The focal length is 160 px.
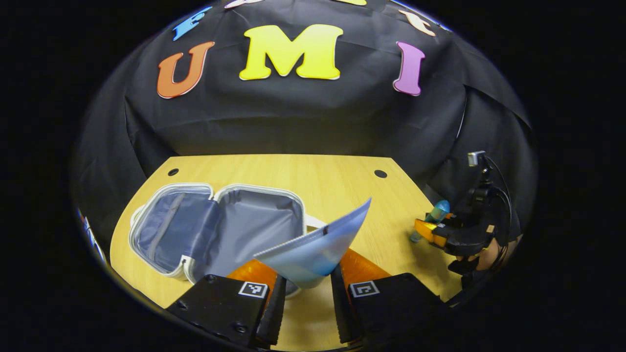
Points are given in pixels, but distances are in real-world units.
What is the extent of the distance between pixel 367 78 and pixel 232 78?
0.46 m

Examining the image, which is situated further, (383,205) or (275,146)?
(275,146)

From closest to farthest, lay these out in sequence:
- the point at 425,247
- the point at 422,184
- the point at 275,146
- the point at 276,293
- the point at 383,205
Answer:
the point at 276,293
the point at 425,247
the point at 383,205
the point at 275,146
the point at 422,184

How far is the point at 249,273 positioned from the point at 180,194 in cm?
37.3

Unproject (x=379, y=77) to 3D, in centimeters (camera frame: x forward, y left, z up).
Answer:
(40.7, -24.3, 41.1)

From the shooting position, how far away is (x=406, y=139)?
0.58 m

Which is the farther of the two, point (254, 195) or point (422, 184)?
point (422, 184)

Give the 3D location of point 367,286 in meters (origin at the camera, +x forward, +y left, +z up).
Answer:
(0.061, -0.030, -0.068)

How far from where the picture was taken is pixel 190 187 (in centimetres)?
31.2

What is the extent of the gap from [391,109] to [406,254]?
0.56 meters

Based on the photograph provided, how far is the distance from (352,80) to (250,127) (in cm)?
40.6

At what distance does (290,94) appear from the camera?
1.445ft

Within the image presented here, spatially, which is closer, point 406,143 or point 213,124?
point 213,124

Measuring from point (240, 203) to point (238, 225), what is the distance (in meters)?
0.07

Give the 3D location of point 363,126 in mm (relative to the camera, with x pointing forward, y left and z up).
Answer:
(543, -197, 223)

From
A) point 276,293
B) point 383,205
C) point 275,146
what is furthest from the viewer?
point 275,146

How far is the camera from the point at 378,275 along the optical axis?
0.249ft

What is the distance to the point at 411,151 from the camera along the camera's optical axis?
62.1 cm

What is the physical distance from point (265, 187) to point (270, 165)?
0.710 ft

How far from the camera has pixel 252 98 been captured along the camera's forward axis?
1.408 ft

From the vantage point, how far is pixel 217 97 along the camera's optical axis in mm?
401

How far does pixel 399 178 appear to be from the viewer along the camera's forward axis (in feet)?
1.76

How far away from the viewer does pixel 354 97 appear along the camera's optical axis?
46.2cm
